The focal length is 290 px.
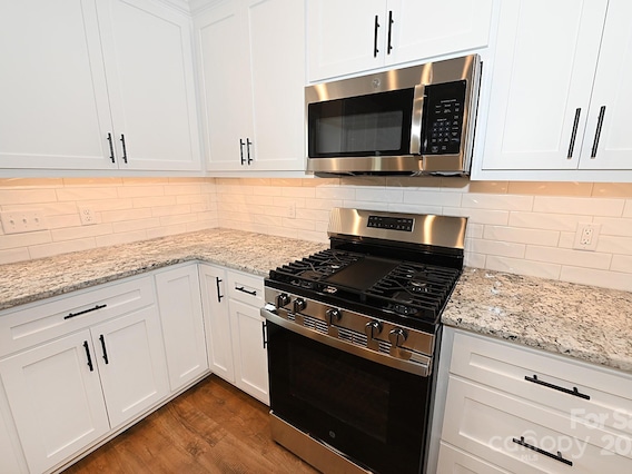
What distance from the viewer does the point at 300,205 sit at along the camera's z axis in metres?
2.05

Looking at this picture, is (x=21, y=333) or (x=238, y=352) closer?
(x=21, y=333)

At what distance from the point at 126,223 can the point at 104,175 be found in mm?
476

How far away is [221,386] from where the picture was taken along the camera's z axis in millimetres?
2063

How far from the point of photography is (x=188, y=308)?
1.86 m

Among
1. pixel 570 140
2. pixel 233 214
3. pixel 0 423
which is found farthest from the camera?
pixel 233 214

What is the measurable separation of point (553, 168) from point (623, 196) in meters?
0.42

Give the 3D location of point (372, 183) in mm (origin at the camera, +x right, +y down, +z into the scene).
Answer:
(340, -323, 1727)

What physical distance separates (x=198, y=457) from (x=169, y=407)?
455 mm

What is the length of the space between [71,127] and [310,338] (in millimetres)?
1562

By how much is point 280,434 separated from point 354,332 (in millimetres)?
847

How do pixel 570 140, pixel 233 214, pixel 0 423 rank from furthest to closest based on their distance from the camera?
pixel 233 214 > pixel 0 423 > pixel 570 140

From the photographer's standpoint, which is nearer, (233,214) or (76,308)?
(76,308)

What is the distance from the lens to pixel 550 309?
1.04 meters

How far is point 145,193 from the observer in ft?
6.95

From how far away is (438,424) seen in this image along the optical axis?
1138mm

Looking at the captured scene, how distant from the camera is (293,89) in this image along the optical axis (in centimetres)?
155

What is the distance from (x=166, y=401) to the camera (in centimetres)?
186

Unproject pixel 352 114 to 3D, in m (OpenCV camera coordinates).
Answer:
(0.17, -0.56, 1.32)

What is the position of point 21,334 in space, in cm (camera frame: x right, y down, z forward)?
(-122, 40, 127)

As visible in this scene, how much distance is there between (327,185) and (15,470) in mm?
1990

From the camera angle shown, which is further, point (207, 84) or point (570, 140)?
point (207, 84)

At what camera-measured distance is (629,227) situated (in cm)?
113
